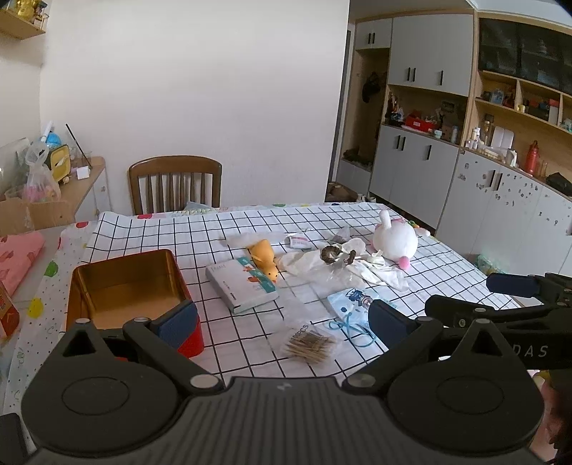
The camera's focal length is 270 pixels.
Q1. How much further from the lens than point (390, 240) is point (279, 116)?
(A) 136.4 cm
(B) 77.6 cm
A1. (B) 77.6 cm

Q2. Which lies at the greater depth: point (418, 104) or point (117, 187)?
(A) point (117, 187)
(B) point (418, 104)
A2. (B) point (418, 104)

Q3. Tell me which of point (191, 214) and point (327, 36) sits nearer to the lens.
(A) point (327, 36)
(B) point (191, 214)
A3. (B) point (191, 214)

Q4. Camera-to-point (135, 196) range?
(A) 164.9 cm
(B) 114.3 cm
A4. (B) 114.3 cm

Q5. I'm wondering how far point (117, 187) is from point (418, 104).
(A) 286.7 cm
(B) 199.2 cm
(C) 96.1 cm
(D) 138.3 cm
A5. (A) 286.7 cm

